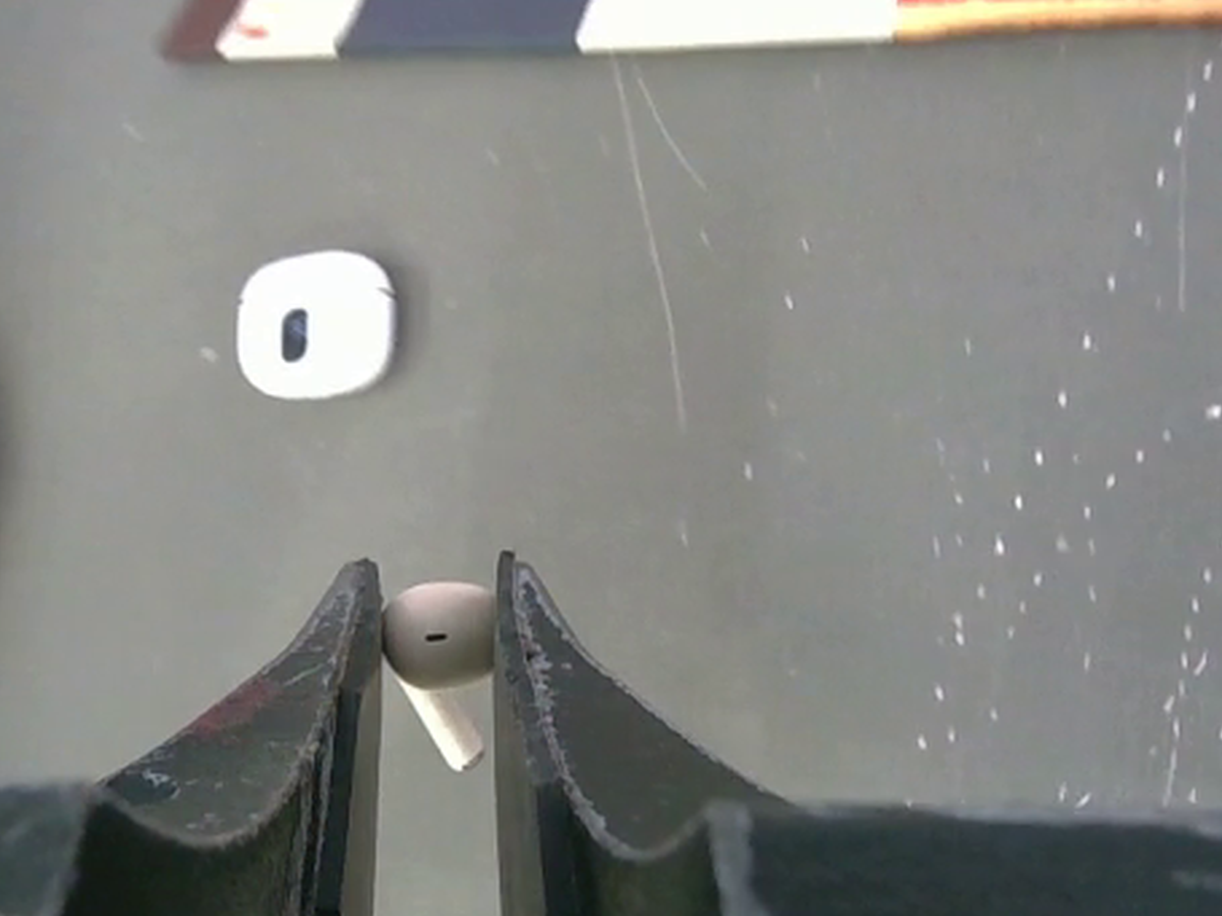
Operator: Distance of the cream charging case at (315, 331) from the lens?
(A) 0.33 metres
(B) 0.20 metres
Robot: (A) 0.33 metres
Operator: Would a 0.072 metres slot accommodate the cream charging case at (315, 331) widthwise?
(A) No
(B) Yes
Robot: (B) Yes
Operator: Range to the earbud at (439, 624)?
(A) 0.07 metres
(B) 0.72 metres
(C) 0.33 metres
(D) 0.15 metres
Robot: (D) 0.15 metres
